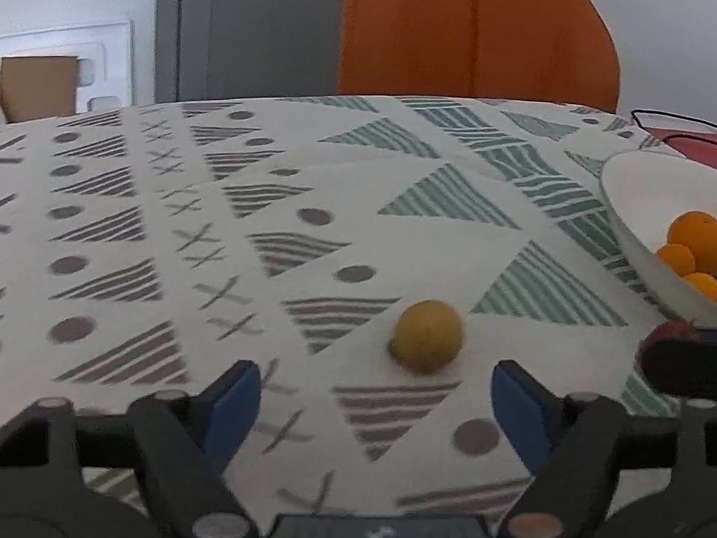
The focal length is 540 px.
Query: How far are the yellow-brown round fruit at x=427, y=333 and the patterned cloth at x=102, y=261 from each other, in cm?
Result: 14.6
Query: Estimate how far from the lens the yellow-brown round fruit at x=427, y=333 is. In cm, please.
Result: 19.4
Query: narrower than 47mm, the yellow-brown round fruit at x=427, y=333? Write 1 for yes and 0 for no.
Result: 1
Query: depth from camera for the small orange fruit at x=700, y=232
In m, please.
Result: 0.266
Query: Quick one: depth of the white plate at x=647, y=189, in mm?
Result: 322
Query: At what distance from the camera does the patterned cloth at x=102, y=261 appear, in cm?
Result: 21.8
